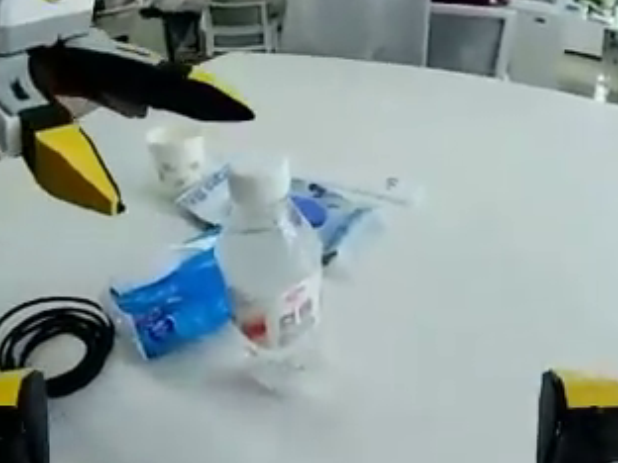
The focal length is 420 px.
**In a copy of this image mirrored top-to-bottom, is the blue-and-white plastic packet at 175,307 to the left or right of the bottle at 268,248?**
left

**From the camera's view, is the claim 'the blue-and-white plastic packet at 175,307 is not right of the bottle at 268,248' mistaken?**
no

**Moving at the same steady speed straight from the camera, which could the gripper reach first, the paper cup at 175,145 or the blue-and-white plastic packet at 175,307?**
the blue-and-white plastic packet

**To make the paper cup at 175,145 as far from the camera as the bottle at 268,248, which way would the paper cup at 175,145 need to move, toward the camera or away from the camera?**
toward the camera

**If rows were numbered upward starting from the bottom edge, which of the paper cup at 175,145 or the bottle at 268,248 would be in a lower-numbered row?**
the bottle

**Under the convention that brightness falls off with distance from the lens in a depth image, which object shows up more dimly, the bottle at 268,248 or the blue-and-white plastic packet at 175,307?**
the blue-and-white plastic packet

